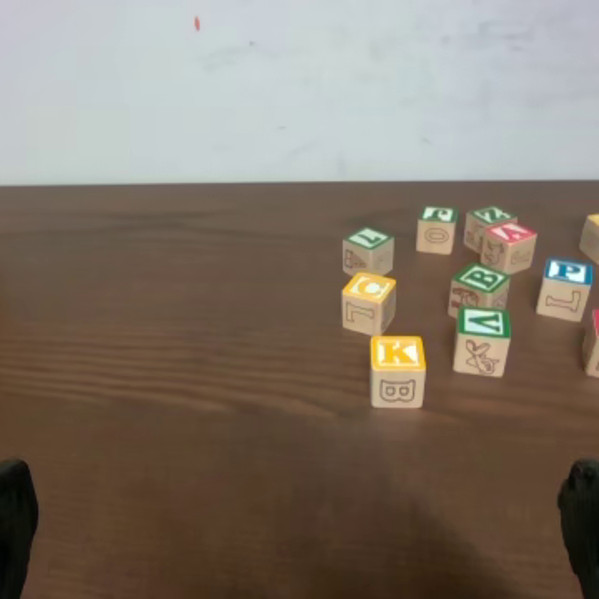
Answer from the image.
Prompt: left or right for the green-faced cube located at (368, 243)
Use a full sentence.
Response: The side of the gripper that the green-faced cube located at (368, 243) is on is the right.

Prompt: Compute the distance along the gripper's forward axis from the finger tips to the green-faced cube located at (368, 243). Use a full sentence.
Response: The remaining forward travel before the fingers are even with the green-faced cube located at (368, 243) is 325 millimeters.

